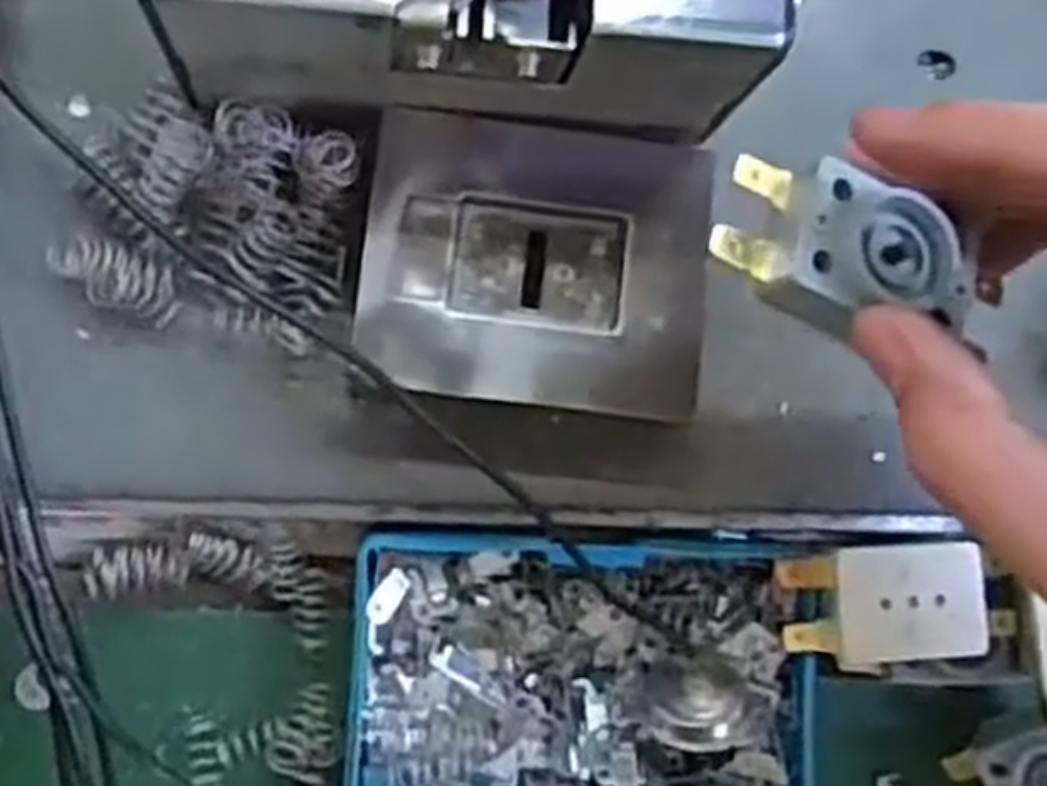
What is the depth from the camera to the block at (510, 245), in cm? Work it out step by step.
Opposite edges: (362, 243), (706, 288)
Real span parallel to the image plane ≈ 8.3 cm
Span in pixels = √((706 − 362)² + (288 − 243)²) = 347 px
Focal length ≈ 1270 px
Depth = focal length × real span / span in pixels = 1270 × 8.3 / 347 = 30.4 cm
